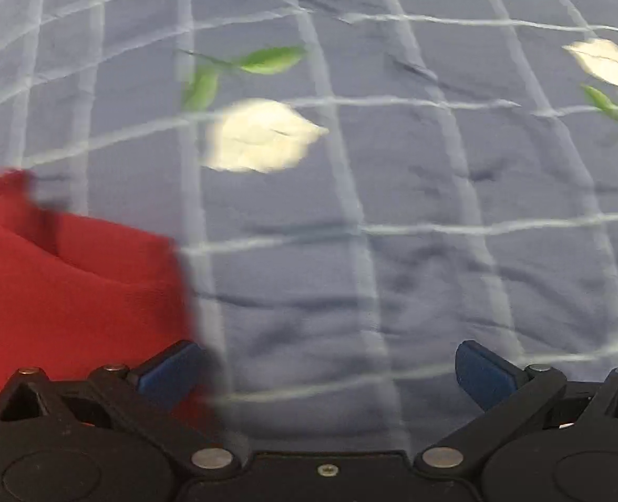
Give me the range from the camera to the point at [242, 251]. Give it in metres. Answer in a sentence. The point at [242, 251] sits about 0.160m away.
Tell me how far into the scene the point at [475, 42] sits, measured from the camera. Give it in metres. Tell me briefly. Looks like 0.181m.
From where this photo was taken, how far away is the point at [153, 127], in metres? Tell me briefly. Around 0.174m.
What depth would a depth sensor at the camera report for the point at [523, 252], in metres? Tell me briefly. Approximately 0.158m.
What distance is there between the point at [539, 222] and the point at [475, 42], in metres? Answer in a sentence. It's about 0.106m.
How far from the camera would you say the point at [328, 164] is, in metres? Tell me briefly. Somewhere near 0.166m.
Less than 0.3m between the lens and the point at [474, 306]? Yes.
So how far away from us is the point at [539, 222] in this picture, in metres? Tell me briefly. About 0.160m.
